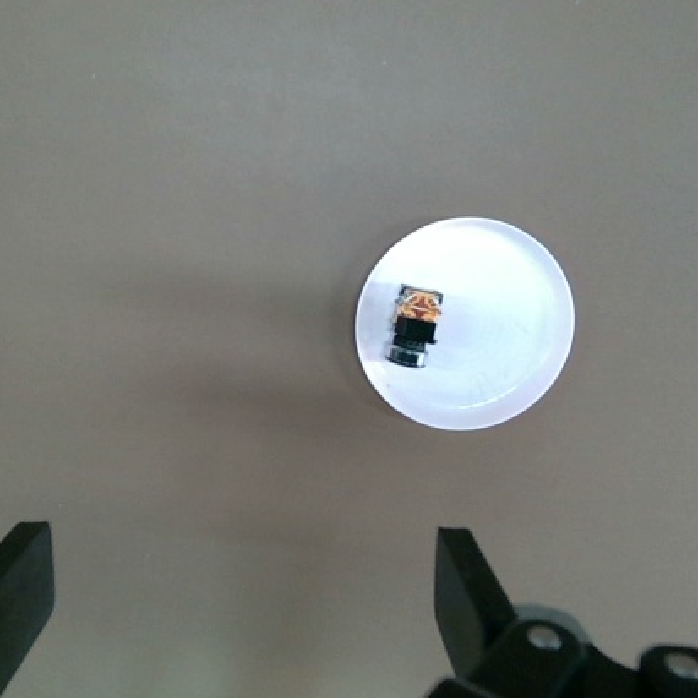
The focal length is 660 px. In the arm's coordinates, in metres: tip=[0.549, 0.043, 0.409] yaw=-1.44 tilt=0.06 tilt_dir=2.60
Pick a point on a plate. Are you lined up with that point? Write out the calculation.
Plate: at (504, 327)
Spot straight below the gripper: (292, 297)
Offset right in the image: about 0.184 m
Offset up in the image: about -0.025 m
Image right, in the arm's axes = (cos(yaw), sin(yaw)) = (cos(-1.44), sin(-1.44)) = (0.130, -0.991)
Image up, in the arm's axes = (-sin(yaw), cos(yaw)) = (0.991, 0.130)
Move = offset right * image right + offset up * image up = 0.184 * (0.130, -0.991) + (-0.025) * (0.991, 0.130) = (-0.001, -0.186) m
Target = tip + move = (0.549, 0.043) + (-0.001, -0.186) = (0.548, -0.143) m
Length of the move = sqrt((-0.001)^2 + (-0.186)^2) = 0.186 m
Lined up (within 0.02 m)? 0.186 >= 0.02, so no
